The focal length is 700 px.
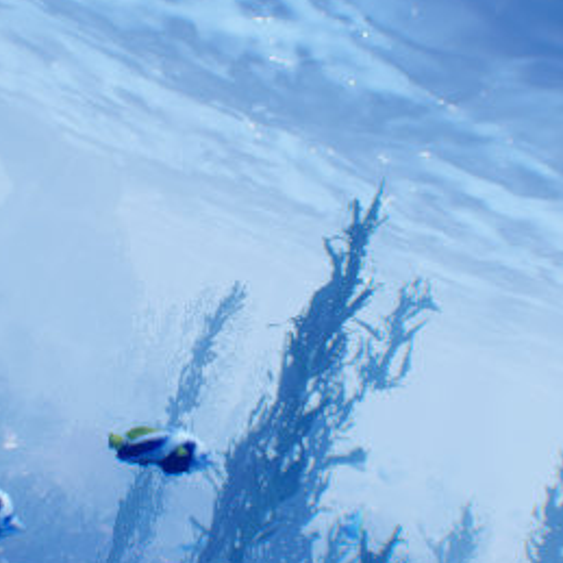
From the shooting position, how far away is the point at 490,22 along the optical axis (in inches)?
476

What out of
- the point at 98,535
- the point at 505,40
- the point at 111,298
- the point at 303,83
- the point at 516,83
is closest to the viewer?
the point at 505,40

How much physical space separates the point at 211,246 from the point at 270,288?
54.4 feet

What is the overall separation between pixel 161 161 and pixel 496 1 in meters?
22.3

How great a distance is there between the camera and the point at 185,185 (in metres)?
35.5

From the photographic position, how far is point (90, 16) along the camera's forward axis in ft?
57.3

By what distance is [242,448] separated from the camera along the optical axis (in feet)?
31.7

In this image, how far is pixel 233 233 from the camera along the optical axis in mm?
45430

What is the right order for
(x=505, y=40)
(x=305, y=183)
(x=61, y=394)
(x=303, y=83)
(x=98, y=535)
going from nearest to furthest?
(x=505, y=40)
(x=98, y=535)
(x=303, y=83)
(x=305, y=183)
(x=61, y=394)

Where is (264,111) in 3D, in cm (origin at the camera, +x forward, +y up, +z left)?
(2010, 484, 64)

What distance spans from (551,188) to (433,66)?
18.8 ft

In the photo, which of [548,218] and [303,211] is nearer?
[548,218]

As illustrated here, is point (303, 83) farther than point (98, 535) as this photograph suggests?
Yes

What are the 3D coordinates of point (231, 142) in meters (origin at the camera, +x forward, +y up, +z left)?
(24.42, 4.87, 1.90)

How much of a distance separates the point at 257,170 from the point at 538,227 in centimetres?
1009

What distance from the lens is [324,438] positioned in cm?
1257

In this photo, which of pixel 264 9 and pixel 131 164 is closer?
pixel 264 9

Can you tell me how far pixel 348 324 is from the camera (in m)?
79.3

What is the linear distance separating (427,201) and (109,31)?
11.1 meters

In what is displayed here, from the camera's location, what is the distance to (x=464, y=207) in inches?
879

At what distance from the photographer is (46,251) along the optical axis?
3695 centimetres

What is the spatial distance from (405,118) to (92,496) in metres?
13.7

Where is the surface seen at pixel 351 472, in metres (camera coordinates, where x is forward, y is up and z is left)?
(48.22, -12.76, -4.19)
